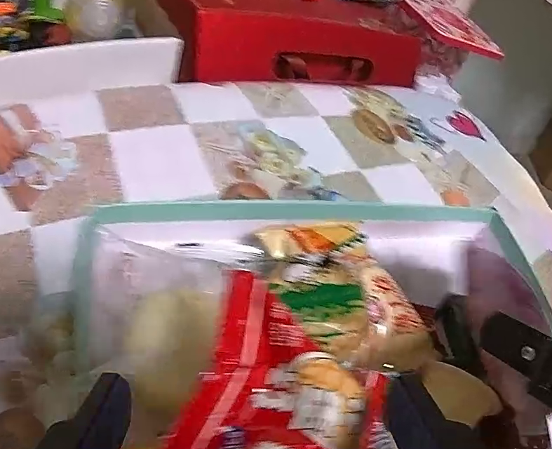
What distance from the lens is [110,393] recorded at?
0.296ft

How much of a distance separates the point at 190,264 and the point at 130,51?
0.716 feet

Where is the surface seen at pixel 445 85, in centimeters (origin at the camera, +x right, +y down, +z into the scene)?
(28.0, -23.3, 65.1)

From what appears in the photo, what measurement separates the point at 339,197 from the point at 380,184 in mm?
46

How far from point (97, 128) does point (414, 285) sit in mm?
241

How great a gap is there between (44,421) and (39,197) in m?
0.136

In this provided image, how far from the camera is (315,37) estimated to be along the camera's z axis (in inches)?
18.24

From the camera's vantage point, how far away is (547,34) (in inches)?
42.40

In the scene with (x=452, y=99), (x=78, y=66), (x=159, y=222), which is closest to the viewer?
(x=159, y=222)

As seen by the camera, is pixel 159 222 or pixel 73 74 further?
pixel 73 74

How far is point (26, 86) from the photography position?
0.286 metres

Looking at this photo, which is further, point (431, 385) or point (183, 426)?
point (431, 385)

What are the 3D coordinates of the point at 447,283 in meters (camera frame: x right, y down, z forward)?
(0.120, 0.039, 0.283)

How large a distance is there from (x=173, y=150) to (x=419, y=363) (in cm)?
20.8

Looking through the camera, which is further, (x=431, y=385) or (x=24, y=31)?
(x=24, y=31)

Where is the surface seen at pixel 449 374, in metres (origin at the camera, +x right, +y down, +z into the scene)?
(0.081, 0.067, 0.179)

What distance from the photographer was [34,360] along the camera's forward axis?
0.177 meters

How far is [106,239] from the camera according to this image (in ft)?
0.709

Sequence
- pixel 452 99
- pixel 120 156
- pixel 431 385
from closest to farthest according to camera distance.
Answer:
pixel 431 385
pixel 120 156
pixel 452 99

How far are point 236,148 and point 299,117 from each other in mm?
78

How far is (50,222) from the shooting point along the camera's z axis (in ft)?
0.750

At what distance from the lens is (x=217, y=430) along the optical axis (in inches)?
4.02

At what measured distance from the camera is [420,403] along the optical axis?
0.298 feet
